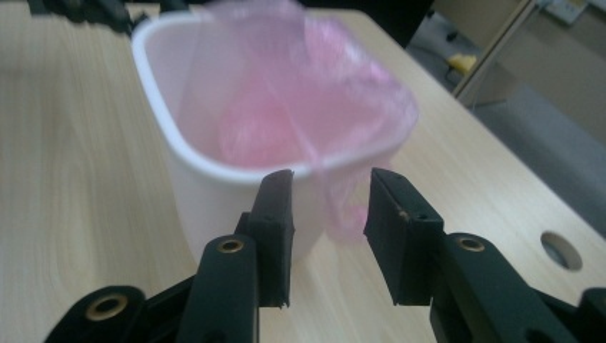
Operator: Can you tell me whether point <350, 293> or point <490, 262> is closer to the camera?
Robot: Point <490, 262>.
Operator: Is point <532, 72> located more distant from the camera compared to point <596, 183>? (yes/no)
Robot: No.
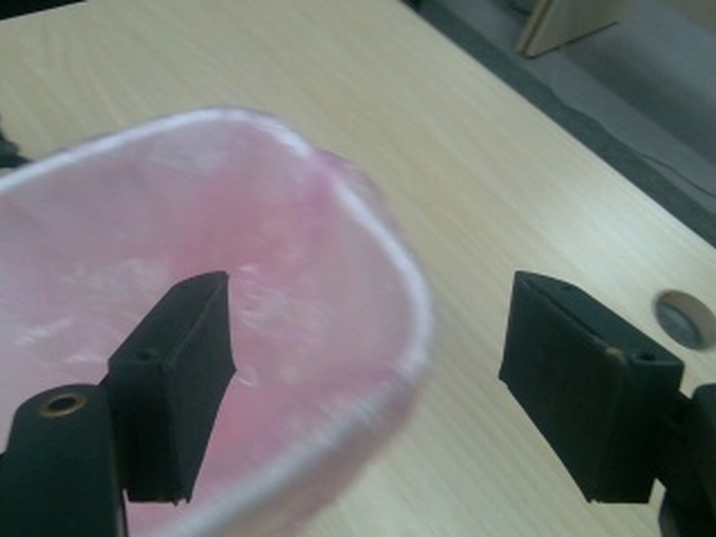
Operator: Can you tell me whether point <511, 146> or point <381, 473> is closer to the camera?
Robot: Point <381, 473>.
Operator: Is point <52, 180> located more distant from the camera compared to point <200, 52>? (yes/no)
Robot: No.
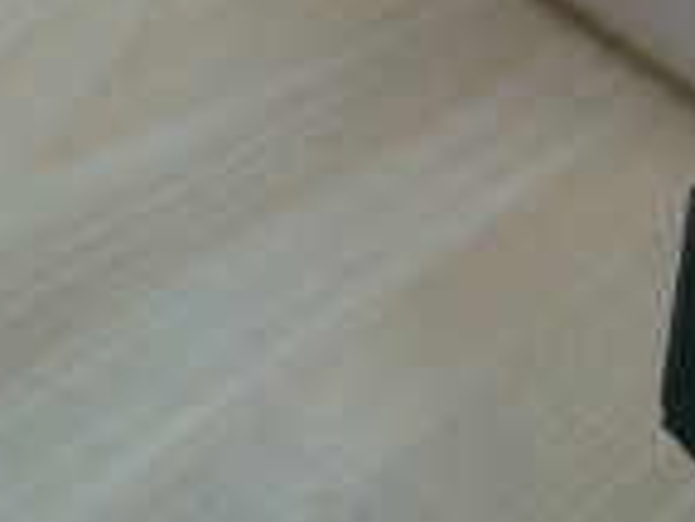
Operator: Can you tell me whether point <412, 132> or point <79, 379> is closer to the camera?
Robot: Point <79, 379>.
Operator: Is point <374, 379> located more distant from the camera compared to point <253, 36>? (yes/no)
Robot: No.
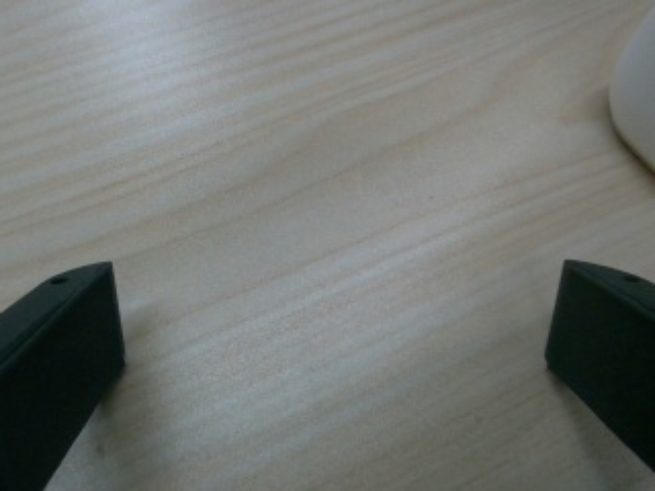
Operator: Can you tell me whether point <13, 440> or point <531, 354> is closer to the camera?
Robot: Point <13, 440>.
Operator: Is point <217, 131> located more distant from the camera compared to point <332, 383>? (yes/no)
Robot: Yes.
